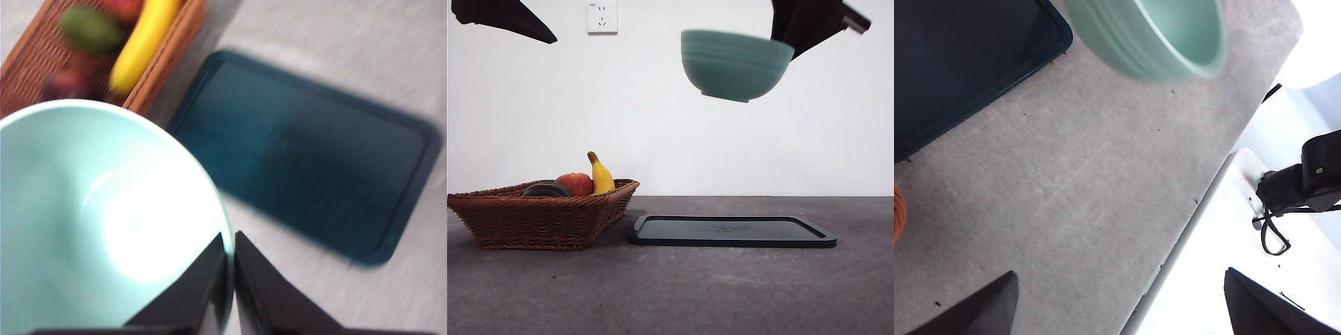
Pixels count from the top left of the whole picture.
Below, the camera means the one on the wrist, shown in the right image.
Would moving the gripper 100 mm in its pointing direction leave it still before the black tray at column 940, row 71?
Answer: yes
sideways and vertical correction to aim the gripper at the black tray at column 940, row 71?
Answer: 170 mm to the left, 57 mm up
